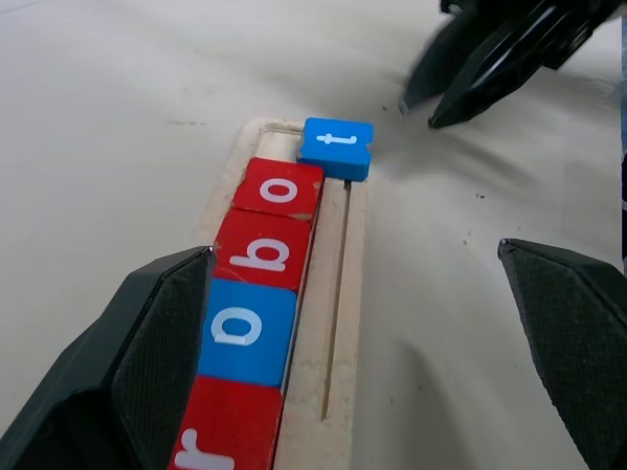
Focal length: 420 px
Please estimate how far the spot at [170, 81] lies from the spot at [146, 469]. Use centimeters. 21.3
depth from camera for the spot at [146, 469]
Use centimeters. 6.5
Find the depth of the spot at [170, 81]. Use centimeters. 23.0
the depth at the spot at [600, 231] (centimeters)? 17.6
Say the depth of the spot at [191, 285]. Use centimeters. 8.8
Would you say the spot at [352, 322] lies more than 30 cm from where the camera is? No
